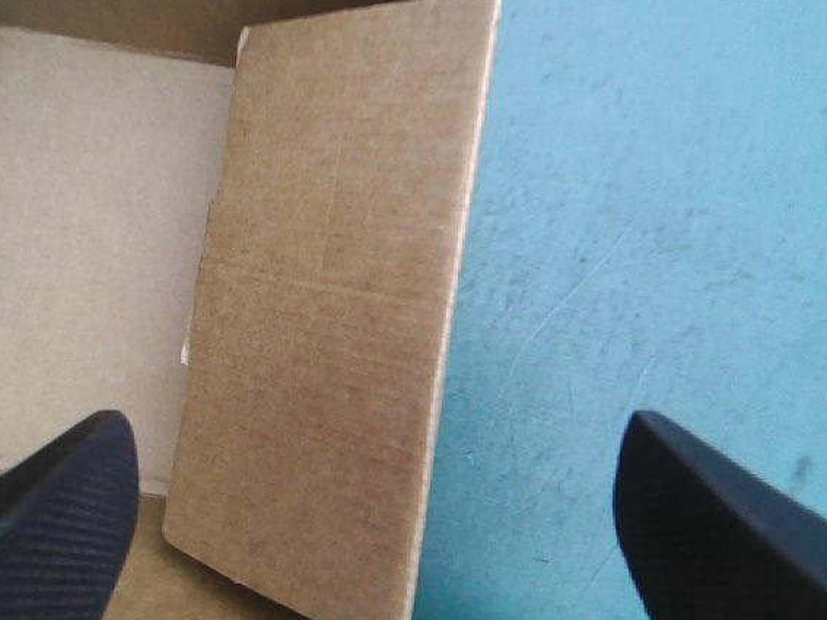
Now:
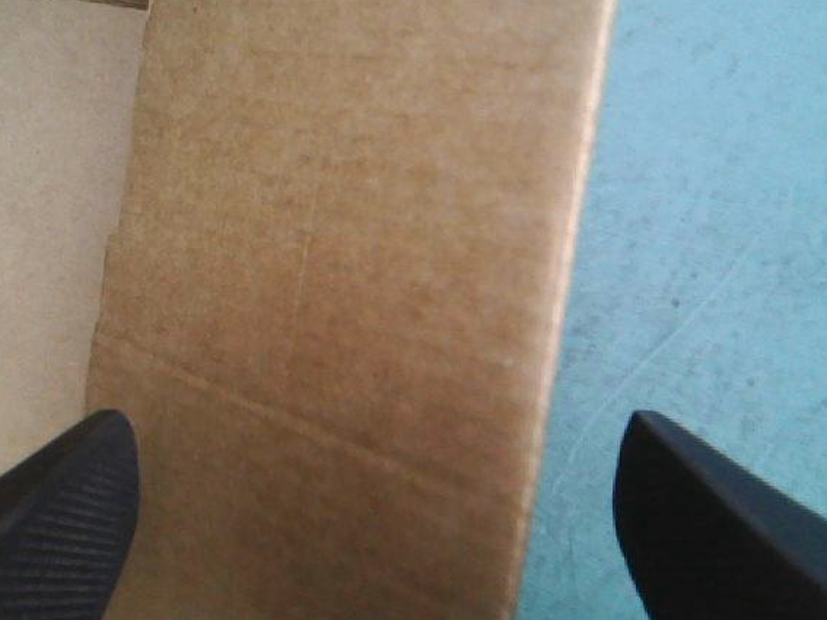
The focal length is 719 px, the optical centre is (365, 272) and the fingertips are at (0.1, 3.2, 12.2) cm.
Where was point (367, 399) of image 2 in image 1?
[368, 263]
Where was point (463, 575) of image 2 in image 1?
[417, 338]
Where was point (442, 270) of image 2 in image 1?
[408, 185]
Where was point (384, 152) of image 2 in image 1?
[377, 126]
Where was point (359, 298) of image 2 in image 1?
[364, 208]
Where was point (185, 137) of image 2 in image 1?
[261, 134]
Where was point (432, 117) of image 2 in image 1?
[403, 104]
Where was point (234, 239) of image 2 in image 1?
[290, 189]
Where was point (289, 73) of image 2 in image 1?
[323, 89]
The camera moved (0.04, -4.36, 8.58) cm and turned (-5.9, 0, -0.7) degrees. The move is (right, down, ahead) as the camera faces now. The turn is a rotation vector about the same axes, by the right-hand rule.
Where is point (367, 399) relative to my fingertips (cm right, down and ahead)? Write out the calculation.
In image 1: (368, 263)
Lens distortion: small
Corrected for the turn = (368, 263) rotated by (5.9, 0, 0.7) degrees = (369, 189)
Shift in y = 189 - 399 = -210 px
Pixels from centre = 189 - 272 = -83 px
Depth = (focal length * move down - pixels from centre * move ahead) / shift = (719 * (-4.36) - (-83) * 8.58) / (-210) = (-3134.84 - (-712.14)) / (-210) = -2422.7 / (-210) = 11.5 cm
Right of the camera = (x - centre x) * depth / focal length = (367 - 365) * 11.5 / 719 = 0.0 cm
Down from the camera = (y - centre y) * depth / focal length = (399 - 272) * 11.5 / 719 = 2.0 cm
From the fingertips = (right, down, depth) - fingertips = (0.0, 2.0, 11.5) - (0.1, 3.2, 12.2) = (-0.1, -1.2, -0.7) cm
If I closed now, would that point be between the fingertips? maybe
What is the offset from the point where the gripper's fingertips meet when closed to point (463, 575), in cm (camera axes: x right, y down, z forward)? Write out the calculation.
In image 1: (417, 338)
Lens distortion: small
Corrected for the turn = (417, 338) rotated by (5.9, 0, 0.7) degrees = (416, 264)
Shift in y = 264 - 575 = -311 px
Pixels from centre = 264 - 272 = -8 px
Depth = (focal length * move down - pixels from centre * move ahead) / shift = (719 * (-4.36) - (-8) * 8.58) / (-311) = (-3134.84 - (-68.64)) / (-311) = -3066.2 / (-311) = 9.9 cm
Right of the camera = (x - centre x) * depth / focal length = (463 - 365) * 9.9 / 719 = 1.3 cm
Down from the camera = (y - centre y) * depth / focal length = (575 - 272) * 9.9 / 719 = 4.2 cm
From the fingertips = (right, down, depth) - fingertips = (1.3, 4.2, 9.9) - (0.1, 3.2, 12.2) = (1.2, 1.0, -2.3) cm
If I closed now, would that point be between the fingertips? maybe
